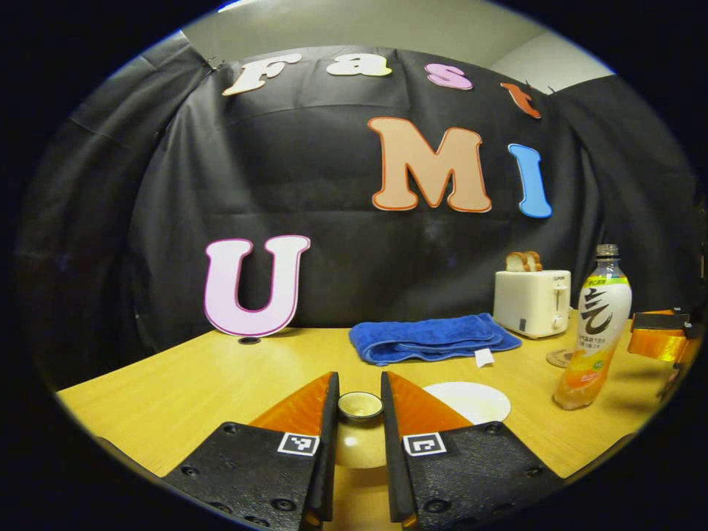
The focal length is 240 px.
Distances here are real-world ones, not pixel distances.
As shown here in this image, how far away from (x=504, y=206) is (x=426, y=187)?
0.26 metres

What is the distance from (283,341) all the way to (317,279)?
198mm

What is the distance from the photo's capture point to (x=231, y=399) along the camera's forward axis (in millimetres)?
225

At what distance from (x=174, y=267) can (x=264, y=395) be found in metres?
0.58

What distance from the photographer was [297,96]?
57.8 cm

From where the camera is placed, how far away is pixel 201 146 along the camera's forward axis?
0.59 m

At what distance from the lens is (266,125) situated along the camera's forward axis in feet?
1.92

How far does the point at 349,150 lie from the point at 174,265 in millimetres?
647

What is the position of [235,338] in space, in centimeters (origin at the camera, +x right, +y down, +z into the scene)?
(-29.6, 20.2, 51.1)

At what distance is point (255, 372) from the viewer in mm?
321

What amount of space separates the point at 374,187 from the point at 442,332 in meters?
0.43

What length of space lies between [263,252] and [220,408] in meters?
0.48

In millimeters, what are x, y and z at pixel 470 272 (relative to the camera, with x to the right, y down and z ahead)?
(319, 21, 590)

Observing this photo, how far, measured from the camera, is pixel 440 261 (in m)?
0.59

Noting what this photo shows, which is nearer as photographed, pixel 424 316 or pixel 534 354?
pixel 534 354

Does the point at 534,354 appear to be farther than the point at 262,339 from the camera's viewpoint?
No

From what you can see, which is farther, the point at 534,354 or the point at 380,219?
the point at 380,219

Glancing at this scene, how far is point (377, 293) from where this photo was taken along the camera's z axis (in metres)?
0.60

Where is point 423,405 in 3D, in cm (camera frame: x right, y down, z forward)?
(3.0, 7.0, 8.3)

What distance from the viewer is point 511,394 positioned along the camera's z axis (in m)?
0.21

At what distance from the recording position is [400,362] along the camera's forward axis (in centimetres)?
36.7
